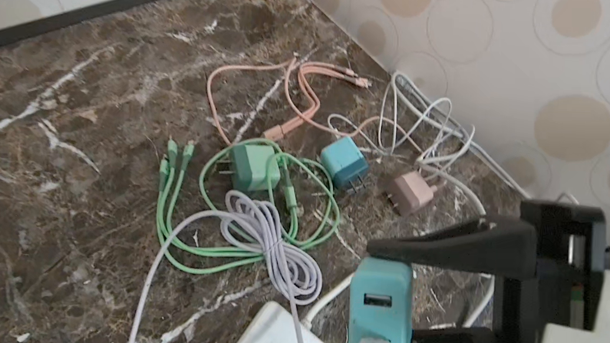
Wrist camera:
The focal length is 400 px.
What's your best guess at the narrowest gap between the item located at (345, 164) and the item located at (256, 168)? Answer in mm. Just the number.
60

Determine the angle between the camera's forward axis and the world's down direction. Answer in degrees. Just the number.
40

